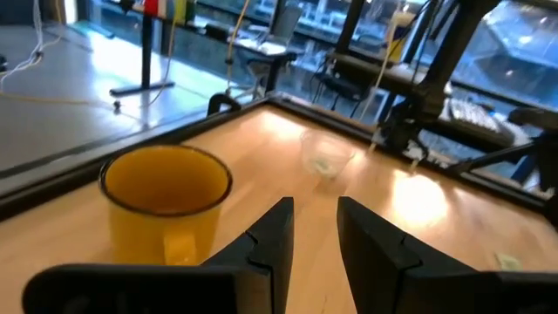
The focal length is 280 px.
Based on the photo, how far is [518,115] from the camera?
39.6cm

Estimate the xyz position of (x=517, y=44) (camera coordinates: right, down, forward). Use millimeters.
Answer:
(2234, -1091, 2643)

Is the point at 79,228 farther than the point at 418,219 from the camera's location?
No

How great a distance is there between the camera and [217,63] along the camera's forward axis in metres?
3.343

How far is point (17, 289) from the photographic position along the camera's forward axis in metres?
0.226

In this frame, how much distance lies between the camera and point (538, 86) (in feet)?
8.758

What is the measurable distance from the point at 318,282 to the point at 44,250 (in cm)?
27.1

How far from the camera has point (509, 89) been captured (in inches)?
108.91

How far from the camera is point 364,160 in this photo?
65.3 cm

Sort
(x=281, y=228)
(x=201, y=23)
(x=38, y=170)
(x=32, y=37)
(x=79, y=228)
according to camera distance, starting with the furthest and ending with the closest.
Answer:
1. (x=32, y=37)
2. (x=201, y=23)
3. (x=38, y=170)
4. (x=79, y=228)
5. (x=281, y=228)

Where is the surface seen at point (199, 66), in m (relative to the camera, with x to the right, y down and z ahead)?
(-1.000, -1.136, 3.423)

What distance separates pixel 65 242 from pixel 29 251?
2.7 centimetres

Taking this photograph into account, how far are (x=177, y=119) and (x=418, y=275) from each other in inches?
95.14

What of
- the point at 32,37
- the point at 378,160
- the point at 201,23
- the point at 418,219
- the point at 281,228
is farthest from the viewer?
the point at 32,37

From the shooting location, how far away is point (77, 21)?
3.462 m

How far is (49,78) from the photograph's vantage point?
2.246 metres

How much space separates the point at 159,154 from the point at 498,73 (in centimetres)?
348.2

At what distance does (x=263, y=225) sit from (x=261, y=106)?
724 mm

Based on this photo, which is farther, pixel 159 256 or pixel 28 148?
pixel 28 148

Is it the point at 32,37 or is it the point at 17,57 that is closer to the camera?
the point at 17,57

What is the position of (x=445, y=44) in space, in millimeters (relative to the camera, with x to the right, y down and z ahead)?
(352, -248, 598)

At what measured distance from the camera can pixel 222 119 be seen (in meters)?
0.615

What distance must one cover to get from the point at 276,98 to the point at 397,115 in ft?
1.090
